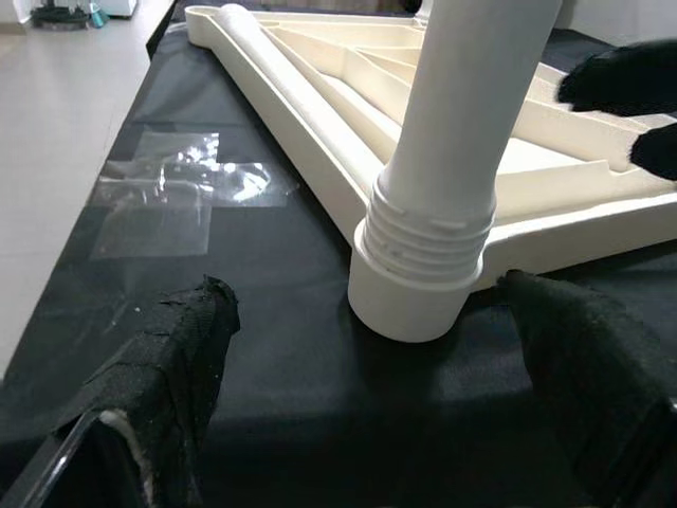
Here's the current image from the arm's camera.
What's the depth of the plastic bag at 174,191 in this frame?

267 mm.

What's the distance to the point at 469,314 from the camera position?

209 mm.

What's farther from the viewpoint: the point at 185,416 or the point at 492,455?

The point at 492,455.

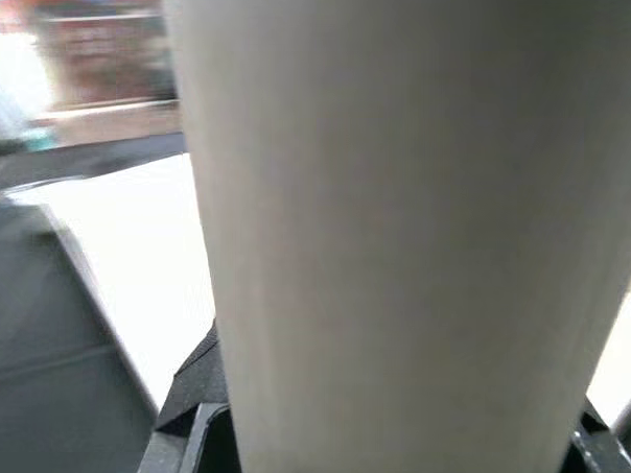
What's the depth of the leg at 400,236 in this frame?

42 mm.

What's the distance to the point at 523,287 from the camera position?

44 mm.

